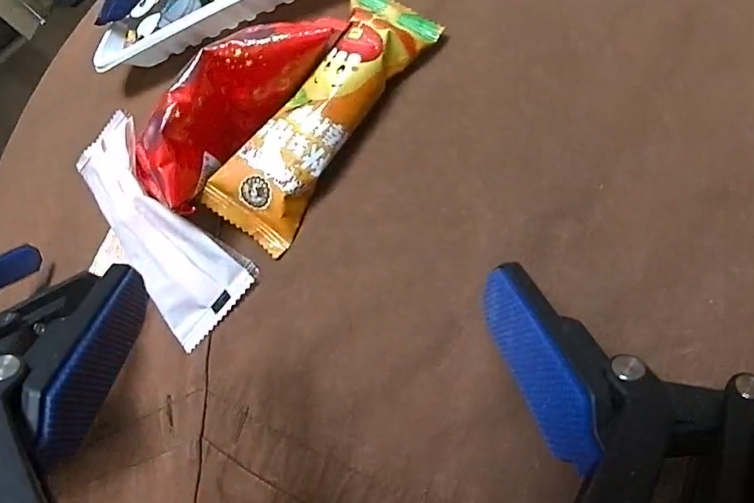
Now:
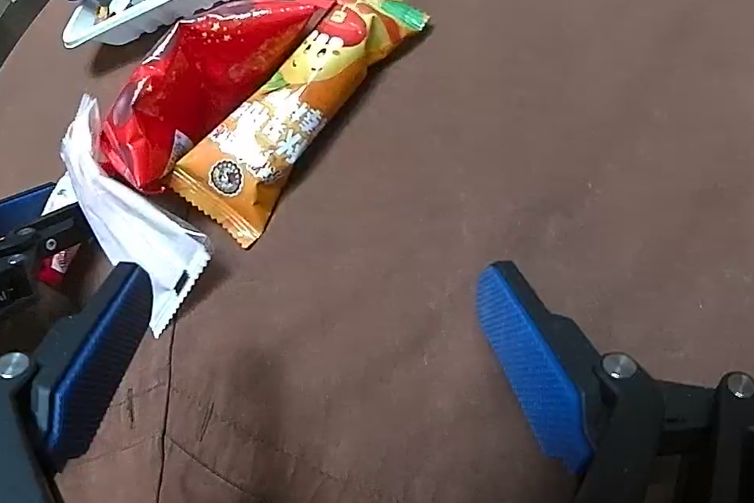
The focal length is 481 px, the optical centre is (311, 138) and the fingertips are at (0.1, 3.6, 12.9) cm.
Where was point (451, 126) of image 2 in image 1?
[468, 136]
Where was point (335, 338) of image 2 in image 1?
[361, 343]
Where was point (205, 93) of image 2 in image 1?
[231, 116]
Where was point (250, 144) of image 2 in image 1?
[277, 159]
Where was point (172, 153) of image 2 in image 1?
[201, 174]
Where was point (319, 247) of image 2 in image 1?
[344, 257]
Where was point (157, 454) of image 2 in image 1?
[195, 456]
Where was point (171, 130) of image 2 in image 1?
[200, 152]
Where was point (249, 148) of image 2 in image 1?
[275, 164]
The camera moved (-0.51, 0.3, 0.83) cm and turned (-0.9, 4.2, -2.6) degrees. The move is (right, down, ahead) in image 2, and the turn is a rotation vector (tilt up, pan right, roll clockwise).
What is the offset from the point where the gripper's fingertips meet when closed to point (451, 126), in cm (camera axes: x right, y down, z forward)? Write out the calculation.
In image 1: (468, 136)
Lens distortion: small
With the camera's turn undone = (468, 136) rotated by (0.9, -4.2, 2.6) degrees = (430, 135)
Parallax in x = 430 - 451 = -21 px
Pixels from centre = 430 - 311 = 119 px
Depth = (focal length * move right - pixels from centre * move ahead) / parallax = (481 * (-0.51) - 119 * 0.83) / (-21) = (-245.31 - 98.77) / (-21) = -344.08 / (-21) = 16.4 cm
Right of the camera = (x - centre x) * depth / focal length = (451 - 311) * 16.4 / 481 = 4.8 cm
Down from the camera = (y - centre y) * depth / focal length = (126 - 138) * 16.4 / 481 = -0.4 cm
Offset = (right, down, depth) - fingertips = (4.8, -0.4, 16.4) - (0.1, 3.6, 12.9) = (4.7, -4.0, 3.5) cm
Between the fingers? no
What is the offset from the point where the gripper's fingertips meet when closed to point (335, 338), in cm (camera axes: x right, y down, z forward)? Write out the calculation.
In image 1: (361, 343)
Lens distortion: small
With the camera's turn undone = (361, 343) rotated by (0.9, -4.2, 2.6) degrees = (316, 335)
Parallax in x = 316 - 335 = -19 px
Pixels from centre = 316 - 311 = 5 px
Depth = (focal length * move right - pixels from centre * move ahead) / parallax = (481 * (-0.51) - 5 * 0.83) / (-19) = (-245.31 - 4.15) / (-19) = -249.46 / (-19) = 13.1 cm
Right of the camera: about 0.7 cm
Down from the camera: about 5.8 cm
Offset = (right, down, depth) - fingertips = (0.7, 5.8, 13.1) - (0.1, 3.6, 12.9) = (0.6, 2.2, 0.2) cm
Between the fingers? no
